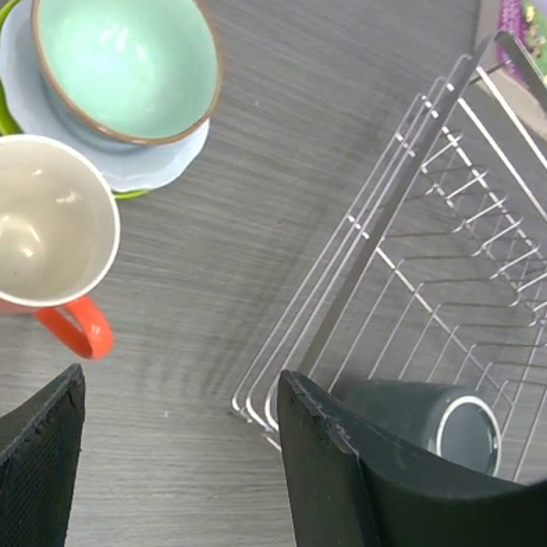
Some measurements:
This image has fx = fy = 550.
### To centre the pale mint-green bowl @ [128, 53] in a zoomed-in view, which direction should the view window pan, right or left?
left

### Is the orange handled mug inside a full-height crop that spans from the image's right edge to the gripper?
no

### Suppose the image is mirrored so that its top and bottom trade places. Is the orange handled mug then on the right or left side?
left

